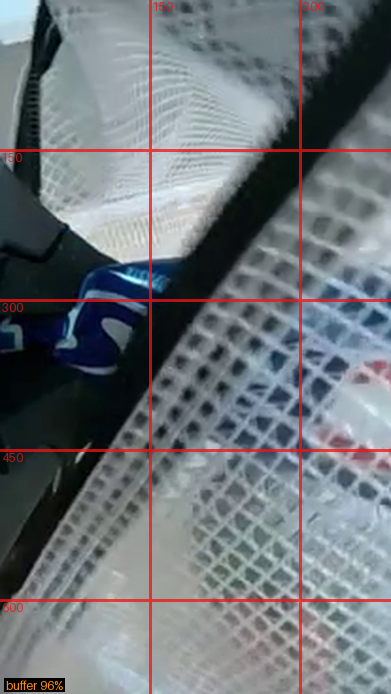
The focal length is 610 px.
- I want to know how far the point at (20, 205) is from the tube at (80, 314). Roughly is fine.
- 2cm
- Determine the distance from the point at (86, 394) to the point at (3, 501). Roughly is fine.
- 2cm
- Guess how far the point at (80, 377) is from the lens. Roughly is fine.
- 8cm
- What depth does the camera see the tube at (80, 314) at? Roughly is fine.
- 8cm
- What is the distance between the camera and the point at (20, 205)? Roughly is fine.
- 6cm
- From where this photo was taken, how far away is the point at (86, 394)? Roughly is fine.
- 8cm
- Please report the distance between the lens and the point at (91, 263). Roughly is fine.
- 8cm
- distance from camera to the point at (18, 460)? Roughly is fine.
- 7cm
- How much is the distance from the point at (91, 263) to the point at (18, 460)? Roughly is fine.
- 3cm
